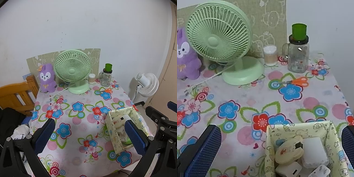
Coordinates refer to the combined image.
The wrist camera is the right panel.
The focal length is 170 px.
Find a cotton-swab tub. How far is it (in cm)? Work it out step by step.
Position in the image: (270, 56)
Edges: (269, 45), (271, 66)
Size in pixels = sqrt((271 - 269)**2 + (66 - 45)**2) = 21 px
True size ~ 8.7 cm
Depth = focal length * true size / size in pixels = 170 * 8.7 / 21 = 70.4 cm
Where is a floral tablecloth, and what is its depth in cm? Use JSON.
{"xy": [238, 113], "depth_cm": 52.0}
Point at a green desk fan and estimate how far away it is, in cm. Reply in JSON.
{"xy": [222, 42], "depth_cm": 45.7}
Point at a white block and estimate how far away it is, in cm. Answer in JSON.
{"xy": [314, 153], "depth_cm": 34.6}
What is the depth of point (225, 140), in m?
0.446
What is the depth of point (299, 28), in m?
0.553
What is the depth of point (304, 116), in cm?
50.1
